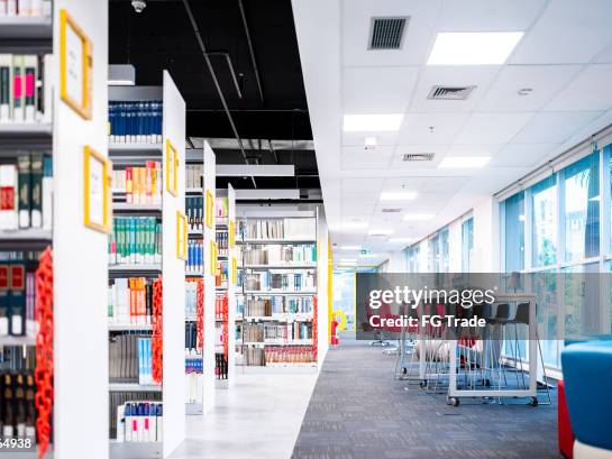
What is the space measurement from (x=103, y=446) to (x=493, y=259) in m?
10.7

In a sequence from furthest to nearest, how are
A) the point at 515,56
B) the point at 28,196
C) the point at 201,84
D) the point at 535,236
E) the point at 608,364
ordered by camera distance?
the point at 535,236 > the point at 201,84 > the point at 515,56 > the point at 608,364 > the point at 28,196

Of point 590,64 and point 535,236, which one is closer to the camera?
point 590,64

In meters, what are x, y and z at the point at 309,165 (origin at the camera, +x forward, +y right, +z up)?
(14.67, 0.07, 1.24)

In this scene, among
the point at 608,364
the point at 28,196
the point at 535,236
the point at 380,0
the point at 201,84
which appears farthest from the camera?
the point at 535,236

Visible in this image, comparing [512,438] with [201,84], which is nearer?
[512,438]

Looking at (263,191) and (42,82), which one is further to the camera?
(263,191)

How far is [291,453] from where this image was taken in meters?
5.35

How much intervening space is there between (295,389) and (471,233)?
25.0 feet

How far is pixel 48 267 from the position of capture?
2802mm

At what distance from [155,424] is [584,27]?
400cm

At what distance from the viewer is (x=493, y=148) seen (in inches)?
364

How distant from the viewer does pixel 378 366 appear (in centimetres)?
1320

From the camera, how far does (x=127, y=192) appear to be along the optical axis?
5.19m

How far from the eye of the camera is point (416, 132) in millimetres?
8395

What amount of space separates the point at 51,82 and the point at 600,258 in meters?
7.19

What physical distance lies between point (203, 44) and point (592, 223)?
16.4ft

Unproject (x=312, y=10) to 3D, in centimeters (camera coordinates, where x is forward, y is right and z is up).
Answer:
(496, 4, 144)

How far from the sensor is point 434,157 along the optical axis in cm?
978

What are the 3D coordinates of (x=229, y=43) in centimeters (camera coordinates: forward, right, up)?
(768, -78, 190)

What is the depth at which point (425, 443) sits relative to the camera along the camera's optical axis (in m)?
5.81

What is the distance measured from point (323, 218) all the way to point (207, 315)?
9.61m

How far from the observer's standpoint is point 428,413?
24.4ft
